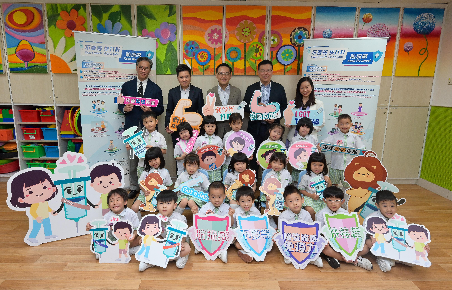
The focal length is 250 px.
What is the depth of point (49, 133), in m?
4.211
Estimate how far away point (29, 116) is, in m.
4.199
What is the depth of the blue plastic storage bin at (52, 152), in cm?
426.6
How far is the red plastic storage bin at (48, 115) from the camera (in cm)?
418.8
